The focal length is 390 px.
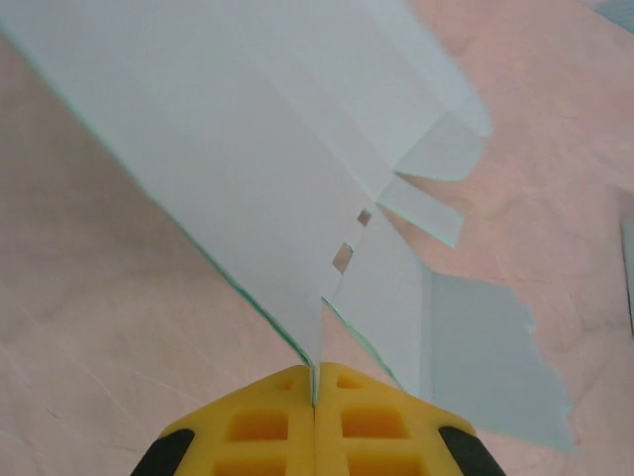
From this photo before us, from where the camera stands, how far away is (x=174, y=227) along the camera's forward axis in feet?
0.652

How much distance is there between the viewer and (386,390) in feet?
0.249

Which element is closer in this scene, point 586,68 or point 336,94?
point 336,94

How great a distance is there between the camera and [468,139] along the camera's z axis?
0.281 m

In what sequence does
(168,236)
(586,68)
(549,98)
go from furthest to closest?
(586,68) > (549,98) > (168,236)

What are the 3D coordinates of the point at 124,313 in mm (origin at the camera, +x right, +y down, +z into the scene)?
(-87, 35, 181)

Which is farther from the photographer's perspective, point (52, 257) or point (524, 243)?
point (524, 243)

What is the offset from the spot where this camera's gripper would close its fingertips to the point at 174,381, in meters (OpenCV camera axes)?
(-0.065, 0.032, 0.089)

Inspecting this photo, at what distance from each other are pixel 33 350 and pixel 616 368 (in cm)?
38.2

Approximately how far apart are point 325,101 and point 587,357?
26.8 cm

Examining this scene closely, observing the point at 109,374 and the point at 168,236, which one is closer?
the point at 109,374

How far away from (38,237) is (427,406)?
181 mm

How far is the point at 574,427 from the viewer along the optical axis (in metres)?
0.267

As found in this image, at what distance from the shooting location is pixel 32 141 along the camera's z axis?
0.601 feet

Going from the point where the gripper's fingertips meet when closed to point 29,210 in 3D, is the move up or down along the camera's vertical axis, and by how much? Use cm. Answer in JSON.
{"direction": "up", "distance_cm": 4.8}

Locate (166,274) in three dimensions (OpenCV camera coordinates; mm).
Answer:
(-71, 17, 192)

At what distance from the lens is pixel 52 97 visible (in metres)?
0.191

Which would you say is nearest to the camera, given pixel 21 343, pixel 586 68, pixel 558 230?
pixel 21 343

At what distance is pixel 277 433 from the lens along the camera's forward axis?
0.237ft

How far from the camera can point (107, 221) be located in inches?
7.37

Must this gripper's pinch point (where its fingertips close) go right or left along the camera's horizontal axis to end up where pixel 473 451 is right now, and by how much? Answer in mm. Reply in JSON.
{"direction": "right", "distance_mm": 23}

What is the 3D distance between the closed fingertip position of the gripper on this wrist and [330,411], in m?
0.025

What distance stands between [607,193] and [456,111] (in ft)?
0.581

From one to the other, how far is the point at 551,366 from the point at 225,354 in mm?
230

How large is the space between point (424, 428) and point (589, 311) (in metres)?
0.312

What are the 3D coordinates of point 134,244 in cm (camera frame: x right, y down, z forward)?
(-8.7, 0.3, 18.9)

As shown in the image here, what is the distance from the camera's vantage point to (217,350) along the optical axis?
0.631ft
